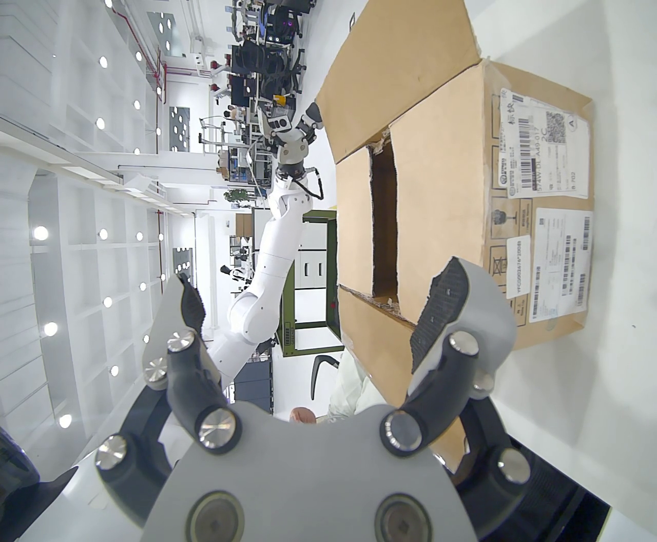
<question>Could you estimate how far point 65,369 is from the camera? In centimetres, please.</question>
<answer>About 370.2cm.</answer>
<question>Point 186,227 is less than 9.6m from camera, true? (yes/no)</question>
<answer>Yes.</answer>
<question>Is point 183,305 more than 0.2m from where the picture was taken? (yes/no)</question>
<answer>No.</answer>
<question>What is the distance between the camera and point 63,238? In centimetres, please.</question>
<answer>The camera is 375.5cm from point 63,238.</answer>
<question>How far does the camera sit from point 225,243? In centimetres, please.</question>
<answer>It's about 638.6cm away.</answer>
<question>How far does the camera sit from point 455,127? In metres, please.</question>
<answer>It's 0.196m away.</answer>
